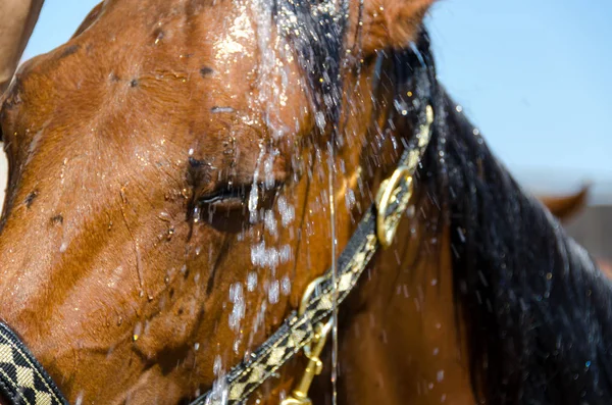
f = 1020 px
Prompt: The gold buckle located at (389, 199) length?
Response: 57mm

Prompt: How far into the scene is the gold buckle located at (389, 199), counting from the camera?
Response: 720mm

